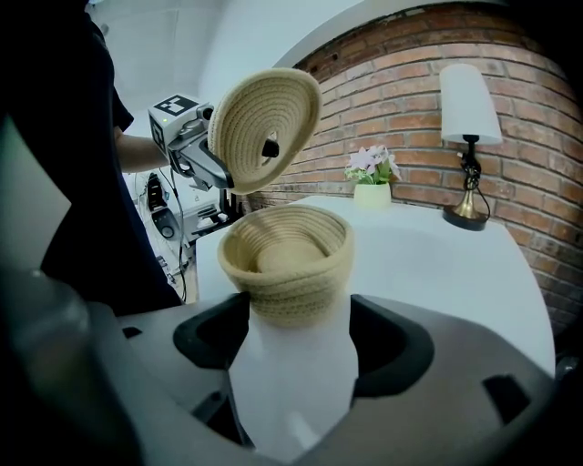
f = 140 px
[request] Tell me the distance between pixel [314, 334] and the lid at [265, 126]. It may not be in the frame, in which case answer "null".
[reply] Around 26.4cm, point to point.
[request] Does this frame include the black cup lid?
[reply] no
